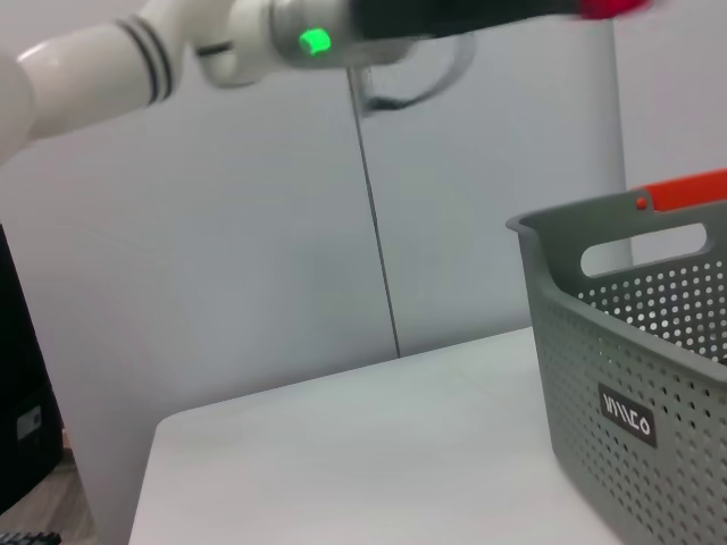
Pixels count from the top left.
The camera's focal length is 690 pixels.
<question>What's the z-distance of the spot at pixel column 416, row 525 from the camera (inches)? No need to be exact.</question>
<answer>about 20 inches</answer>
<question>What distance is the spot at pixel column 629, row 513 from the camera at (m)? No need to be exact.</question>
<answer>about 0.42 metres</answer>
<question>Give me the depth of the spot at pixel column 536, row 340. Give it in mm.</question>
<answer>about 520 millimetres</answer>
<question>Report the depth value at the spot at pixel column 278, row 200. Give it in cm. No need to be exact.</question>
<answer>about 80 centimetres</answer>
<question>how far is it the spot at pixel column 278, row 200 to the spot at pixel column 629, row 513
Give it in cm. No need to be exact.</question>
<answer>about 52 centimetres</answer>
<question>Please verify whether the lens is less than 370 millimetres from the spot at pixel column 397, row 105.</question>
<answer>no</answer>
